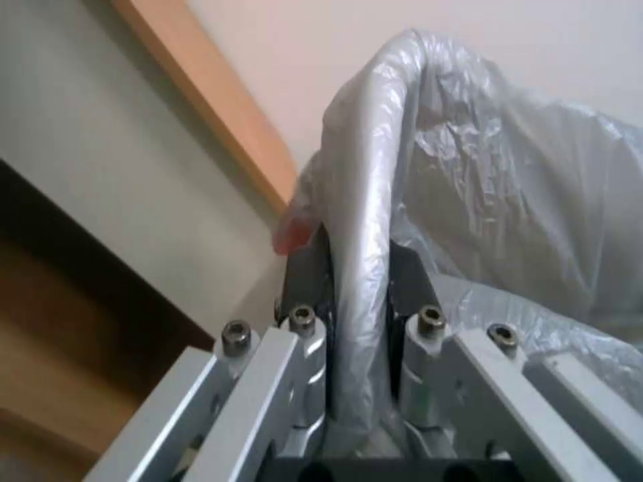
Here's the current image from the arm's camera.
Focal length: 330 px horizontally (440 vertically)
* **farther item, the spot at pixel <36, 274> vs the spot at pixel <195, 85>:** spot at pixel <36, 274>
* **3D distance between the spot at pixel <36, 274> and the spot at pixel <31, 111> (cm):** 31.1
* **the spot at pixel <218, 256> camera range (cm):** 35.9
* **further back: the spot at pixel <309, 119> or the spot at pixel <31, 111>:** spot at pixel <309, 119>
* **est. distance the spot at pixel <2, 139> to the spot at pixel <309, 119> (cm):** 46.9
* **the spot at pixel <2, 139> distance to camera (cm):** 27.3
